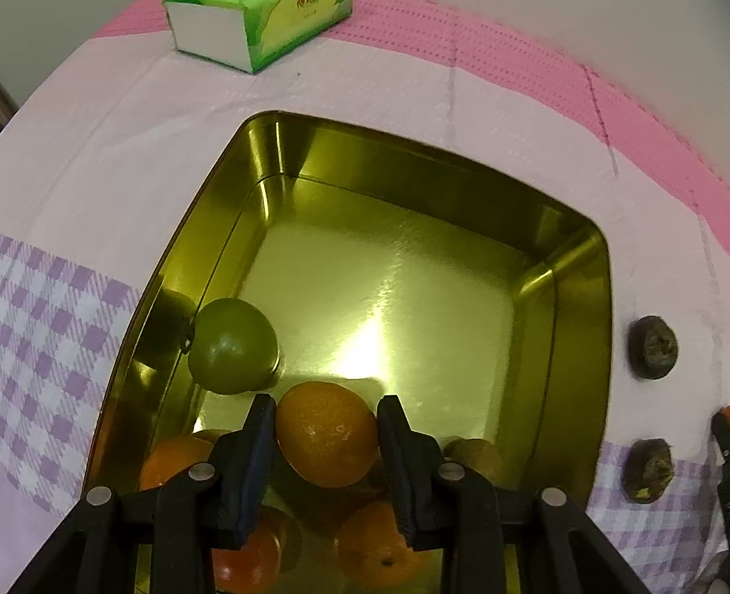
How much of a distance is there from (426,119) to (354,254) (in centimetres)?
11.7

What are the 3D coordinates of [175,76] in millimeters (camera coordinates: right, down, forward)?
(-142, -178, 208)

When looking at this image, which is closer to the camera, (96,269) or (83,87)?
(96,269)

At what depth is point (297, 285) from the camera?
16.2 cm

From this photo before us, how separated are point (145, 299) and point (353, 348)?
0.09 metres

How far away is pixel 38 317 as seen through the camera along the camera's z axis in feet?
0.45

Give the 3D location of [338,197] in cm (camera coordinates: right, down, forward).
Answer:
(-1.3, -5.2, 18.0)

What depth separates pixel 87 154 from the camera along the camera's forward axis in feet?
0.58

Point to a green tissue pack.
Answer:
[261, 12]

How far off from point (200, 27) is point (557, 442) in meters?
0.34

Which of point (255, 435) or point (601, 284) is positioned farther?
point (601, 284)

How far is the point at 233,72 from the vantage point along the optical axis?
213mm

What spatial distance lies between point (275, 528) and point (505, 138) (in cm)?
26.6

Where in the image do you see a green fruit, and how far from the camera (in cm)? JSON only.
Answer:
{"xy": [232, 347], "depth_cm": 11.9}

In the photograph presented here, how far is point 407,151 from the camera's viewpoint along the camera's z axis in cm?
14.2

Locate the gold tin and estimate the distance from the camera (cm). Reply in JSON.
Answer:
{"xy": [581, 292], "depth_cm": 15.2}

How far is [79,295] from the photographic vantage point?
144mm

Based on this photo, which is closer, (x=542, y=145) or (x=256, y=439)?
(x=256, y=439)

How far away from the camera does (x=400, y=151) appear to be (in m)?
0.14

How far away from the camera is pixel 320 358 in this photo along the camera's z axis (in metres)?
0.15
